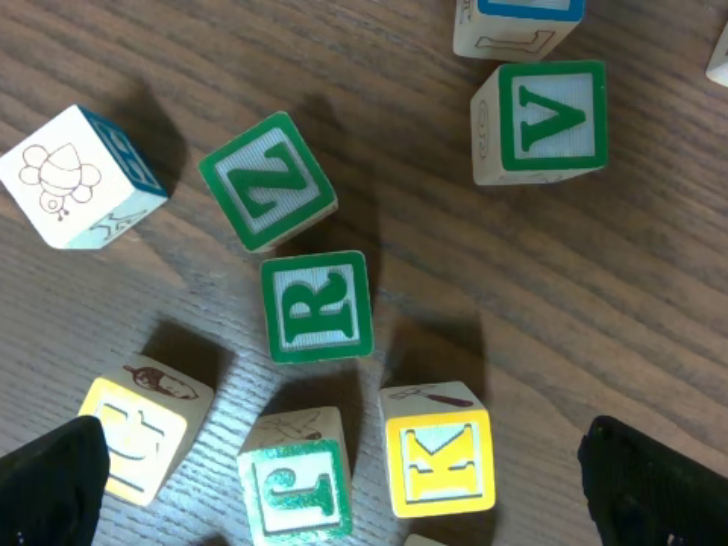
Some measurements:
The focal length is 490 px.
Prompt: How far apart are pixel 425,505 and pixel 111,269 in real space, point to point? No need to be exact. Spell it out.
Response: One hundred twenty-seven millimetres.

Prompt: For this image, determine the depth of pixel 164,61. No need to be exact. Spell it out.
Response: One hundred sixty-three millimetres.

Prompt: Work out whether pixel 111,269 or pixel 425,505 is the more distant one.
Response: Pixel 111,269.

